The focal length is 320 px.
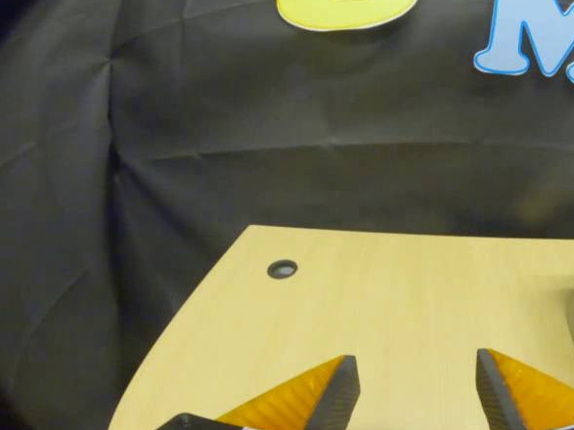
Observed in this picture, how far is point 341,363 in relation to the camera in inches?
5.29

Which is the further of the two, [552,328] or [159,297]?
[159,297]

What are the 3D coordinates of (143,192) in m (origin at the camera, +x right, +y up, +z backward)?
(-0.440, 0.075, -0.862)

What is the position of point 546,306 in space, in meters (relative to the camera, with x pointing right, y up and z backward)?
(0.382, -0.166, -0.335)

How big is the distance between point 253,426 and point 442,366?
32.4 cm

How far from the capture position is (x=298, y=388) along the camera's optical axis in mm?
114

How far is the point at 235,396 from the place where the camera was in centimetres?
33.4

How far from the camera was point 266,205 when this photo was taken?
2.445 feet

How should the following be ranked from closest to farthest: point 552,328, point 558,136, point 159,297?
point 552,328 < point 558,136 < point 159,297

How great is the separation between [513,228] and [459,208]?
0.145m

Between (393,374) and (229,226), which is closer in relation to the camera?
(393,374)

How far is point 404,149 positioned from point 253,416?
58.4 cm

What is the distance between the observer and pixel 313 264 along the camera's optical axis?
22.29 inches

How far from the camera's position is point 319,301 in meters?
0.471

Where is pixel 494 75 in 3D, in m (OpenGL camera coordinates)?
(0.353, 0.307, -0.430)

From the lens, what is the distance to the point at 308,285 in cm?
51.3

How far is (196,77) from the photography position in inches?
25.33

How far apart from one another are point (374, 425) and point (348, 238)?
1.384 feet

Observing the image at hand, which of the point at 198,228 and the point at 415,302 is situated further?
the point at 198,228

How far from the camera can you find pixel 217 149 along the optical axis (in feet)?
2.346

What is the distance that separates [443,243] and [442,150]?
212 millimetres

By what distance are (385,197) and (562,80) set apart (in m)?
0.465

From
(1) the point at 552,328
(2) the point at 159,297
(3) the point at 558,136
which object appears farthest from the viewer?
(2) the point at 159,297
